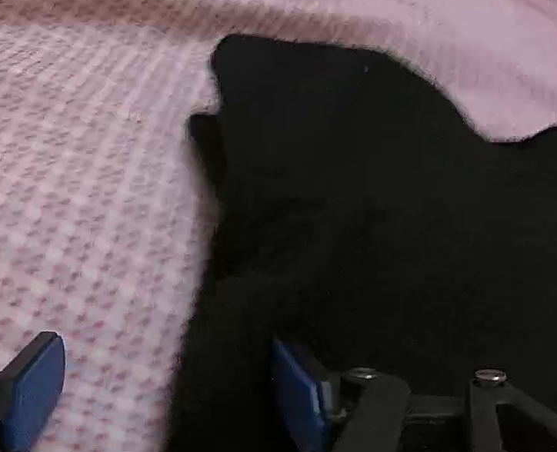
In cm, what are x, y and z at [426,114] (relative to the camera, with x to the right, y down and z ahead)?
(7.6, -5.5, 28.1)

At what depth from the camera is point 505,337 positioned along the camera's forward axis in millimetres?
193

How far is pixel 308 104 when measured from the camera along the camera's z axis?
25.3 cm

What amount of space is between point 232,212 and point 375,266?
0.169 ft

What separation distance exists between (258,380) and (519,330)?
0.342 ft

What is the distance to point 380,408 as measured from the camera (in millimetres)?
95

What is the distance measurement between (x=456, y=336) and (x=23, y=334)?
0.458 ft

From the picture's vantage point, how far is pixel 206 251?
0.681 ft

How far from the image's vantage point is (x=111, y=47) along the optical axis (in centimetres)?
27.7

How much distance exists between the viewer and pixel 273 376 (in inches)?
5.71

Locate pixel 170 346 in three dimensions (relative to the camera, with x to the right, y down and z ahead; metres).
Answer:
(-0.033, 0.038, 0.176)

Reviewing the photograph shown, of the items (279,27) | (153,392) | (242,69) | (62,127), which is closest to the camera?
(153,392)

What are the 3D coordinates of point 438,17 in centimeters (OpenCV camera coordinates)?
(15.5, -19.0, 49.9)

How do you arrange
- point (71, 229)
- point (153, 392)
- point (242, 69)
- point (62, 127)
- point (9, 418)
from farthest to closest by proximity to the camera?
point (242, 69), point (62, 127), point (71, 229), point (153, 392), point (9, 418)

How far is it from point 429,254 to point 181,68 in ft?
0.524

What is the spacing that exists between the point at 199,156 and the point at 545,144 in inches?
7.69

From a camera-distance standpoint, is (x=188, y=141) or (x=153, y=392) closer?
(x=153, y=392)

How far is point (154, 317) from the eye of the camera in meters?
0.180

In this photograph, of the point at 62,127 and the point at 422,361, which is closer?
the point at 422,361

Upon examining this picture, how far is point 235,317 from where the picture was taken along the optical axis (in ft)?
0.518

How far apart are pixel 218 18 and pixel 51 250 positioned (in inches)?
7.66

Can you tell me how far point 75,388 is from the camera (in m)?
0.153

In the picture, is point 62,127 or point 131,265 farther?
point 62,127
